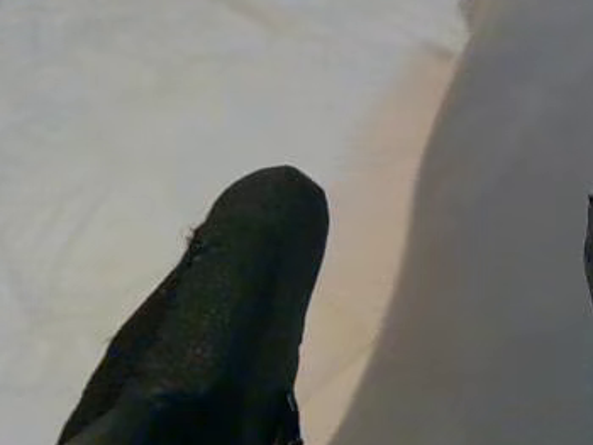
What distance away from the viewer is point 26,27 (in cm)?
70.4

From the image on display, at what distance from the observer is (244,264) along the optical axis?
0.07 meters

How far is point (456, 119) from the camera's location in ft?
0.86

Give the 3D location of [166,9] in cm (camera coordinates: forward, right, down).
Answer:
(68.1, -12.6, -20.9)

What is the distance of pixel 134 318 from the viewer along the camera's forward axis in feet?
0.24

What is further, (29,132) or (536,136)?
(29,132)

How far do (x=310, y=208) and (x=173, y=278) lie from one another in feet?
0.08

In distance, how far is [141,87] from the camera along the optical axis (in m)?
0.57

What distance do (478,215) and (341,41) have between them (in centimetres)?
38.1

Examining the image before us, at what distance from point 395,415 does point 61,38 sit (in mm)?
575

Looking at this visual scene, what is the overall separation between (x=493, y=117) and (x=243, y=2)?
469 millimetres

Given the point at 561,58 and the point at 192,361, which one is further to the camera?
the point at 561,58

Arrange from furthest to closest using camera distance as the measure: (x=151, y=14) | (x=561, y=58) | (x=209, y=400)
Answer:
(x=151, y=14)
(x=561, y=58)
(x=209, y=400)

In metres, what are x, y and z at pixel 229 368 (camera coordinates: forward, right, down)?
(0.065, -0.006, 0.013)

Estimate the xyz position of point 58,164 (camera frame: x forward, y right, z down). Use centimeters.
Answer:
(50.9, -16.5, -4.2)

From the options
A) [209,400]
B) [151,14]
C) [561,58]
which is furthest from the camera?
[151,14]

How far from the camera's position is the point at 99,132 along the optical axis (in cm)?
53.4

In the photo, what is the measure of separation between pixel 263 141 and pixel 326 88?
0.240 ft

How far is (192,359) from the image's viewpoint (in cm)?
6.5

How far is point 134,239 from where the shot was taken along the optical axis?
435mm

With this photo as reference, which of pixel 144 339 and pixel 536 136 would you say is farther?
pixel 536 136

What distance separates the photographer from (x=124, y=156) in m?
0.51

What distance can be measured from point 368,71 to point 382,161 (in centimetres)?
11.3
